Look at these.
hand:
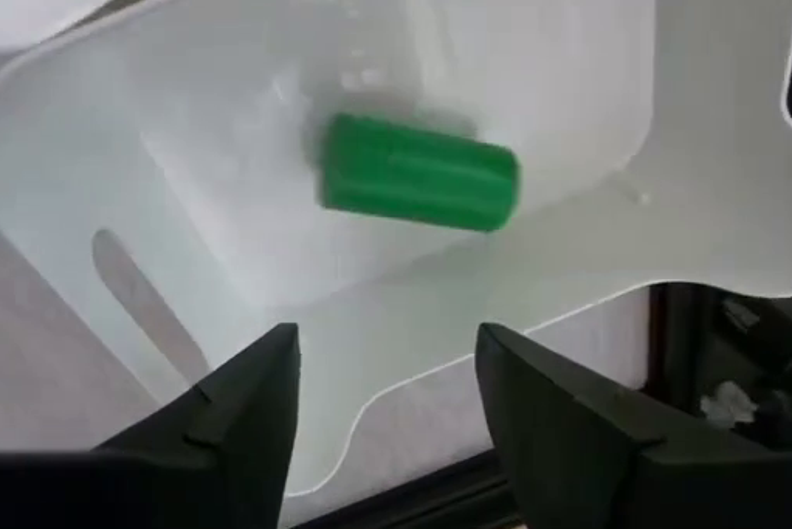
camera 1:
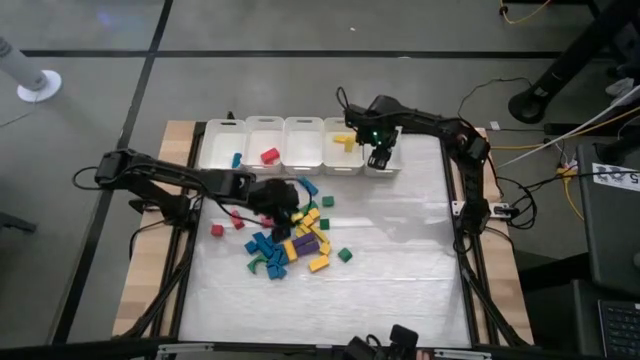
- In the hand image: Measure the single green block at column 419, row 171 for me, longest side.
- 7.0cm
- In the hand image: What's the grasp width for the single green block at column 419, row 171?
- 3.1cm
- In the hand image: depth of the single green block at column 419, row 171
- 16.5cm
